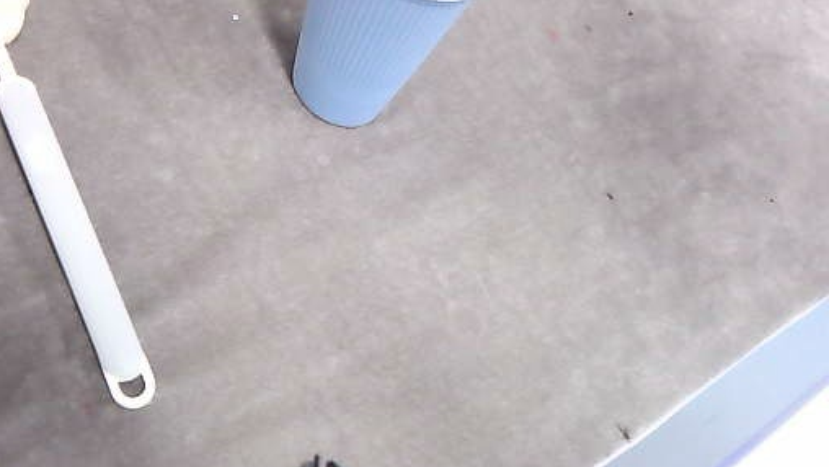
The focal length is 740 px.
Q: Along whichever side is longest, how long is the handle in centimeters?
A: My estimate is 16.7 cm.
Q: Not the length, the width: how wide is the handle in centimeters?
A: 1.9 cm wide.
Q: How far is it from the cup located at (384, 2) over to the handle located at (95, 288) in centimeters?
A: Close to 18.3 cm.
